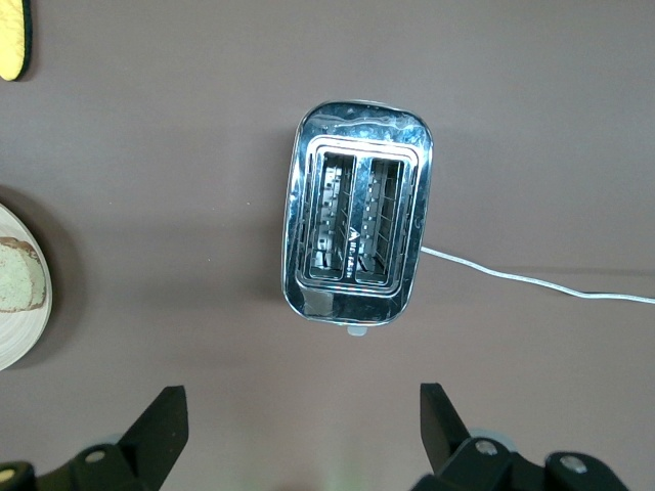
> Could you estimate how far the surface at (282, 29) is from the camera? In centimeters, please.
56.2
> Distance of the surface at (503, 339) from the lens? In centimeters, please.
65.9
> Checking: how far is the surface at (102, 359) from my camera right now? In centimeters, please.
64.5
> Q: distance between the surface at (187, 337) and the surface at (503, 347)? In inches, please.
20.6
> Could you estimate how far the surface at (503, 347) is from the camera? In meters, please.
0.662
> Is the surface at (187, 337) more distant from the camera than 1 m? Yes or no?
No.
